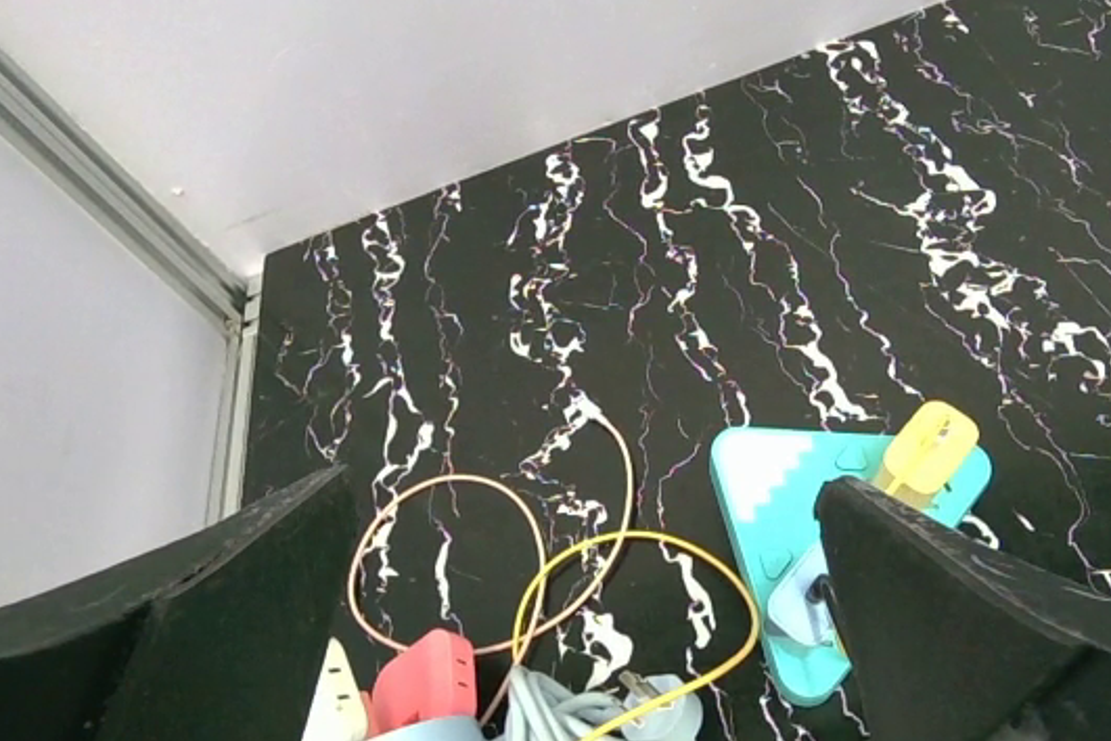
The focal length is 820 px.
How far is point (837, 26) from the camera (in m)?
0.632
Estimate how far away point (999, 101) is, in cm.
55.5
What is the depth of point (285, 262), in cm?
69.5
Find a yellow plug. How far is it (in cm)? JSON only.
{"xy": [936, 440], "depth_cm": 35.3}
